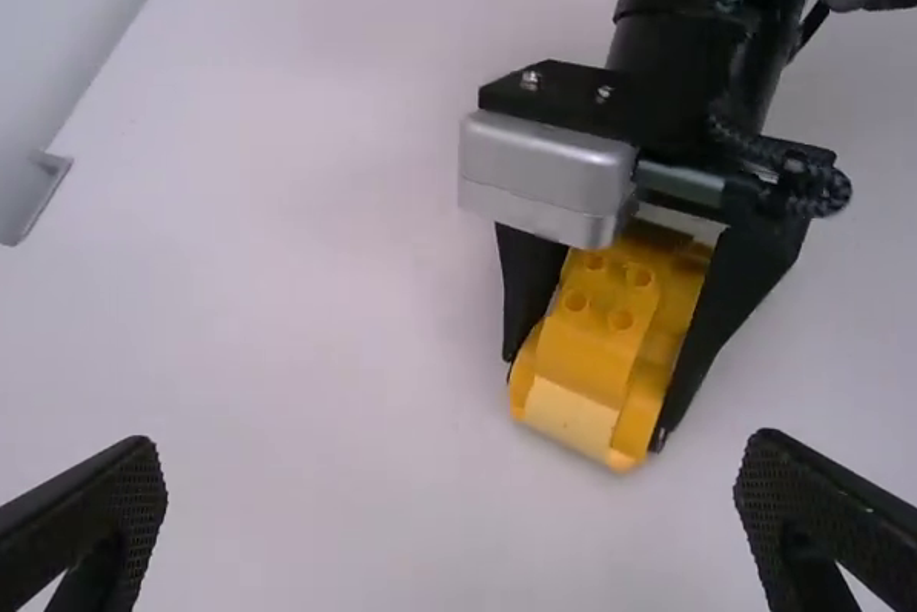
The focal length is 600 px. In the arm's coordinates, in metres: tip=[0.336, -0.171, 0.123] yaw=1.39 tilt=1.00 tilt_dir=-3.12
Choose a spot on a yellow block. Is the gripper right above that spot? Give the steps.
Yellow block: pixel (592, 372)
Spot straight below the gripper: (577, 533)
Offset right in the image: about 0.016 m
Offset up in the image: about 0.047 m
Image right, in the arm's axes = (cos(yaw), sin(yaw)) = (cos(1.39), sin(1.39)) = (0.180, 0.984)
Image up, in the arm's axes = (-sin(yaw), cos(yaw)) = (-0.984, 0.180)
Move = offset right * image right + offset up * image up = 0.016 * (0.180, 0.984) + 0.047 * (-0.984, 0.180) = (-0.043, 0.024) m
Target = tip + move = (0.336, -0.171) + (-0.043, 0.024) = (0.293, -0.147) m
Distance to move = sqrt((-0.043)^2 + 0.024^2) = 0.049 m
Lined up (within 0.02 m)? 0.049 >= 0.02, so no
